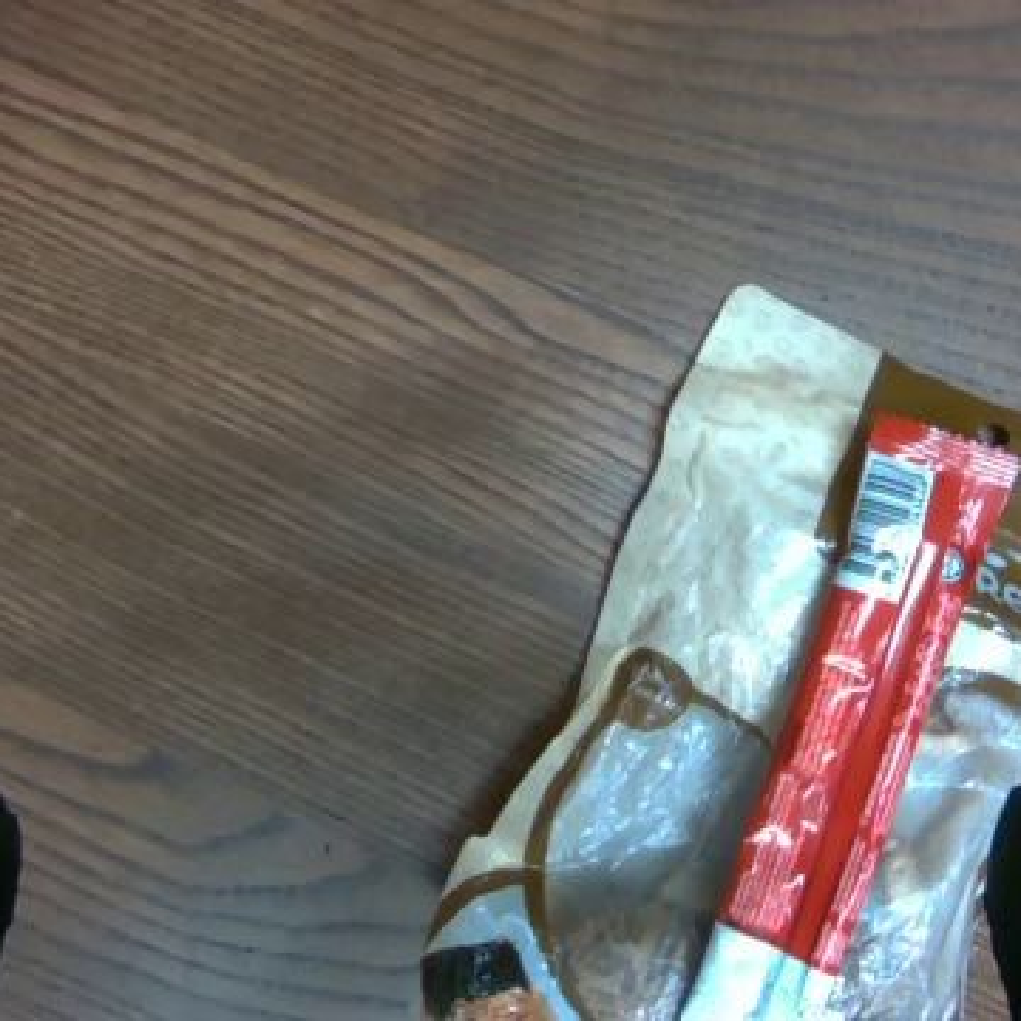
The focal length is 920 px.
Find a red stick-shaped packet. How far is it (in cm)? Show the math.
Position in the image: (937, 480)
Opposite edges: (789, 716), (913, 758)
Size in the image = √((913 - 789)² + (758 - 716)²) = 131 px
Physical size ≈ 2.8 cm
Depth = focal length · physical size / size in the image = 920 · 2.8 / 131 = 19.7 cm
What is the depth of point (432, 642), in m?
0.25
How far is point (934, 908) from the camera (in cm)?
21.8
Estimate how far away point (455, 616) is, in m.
0.25
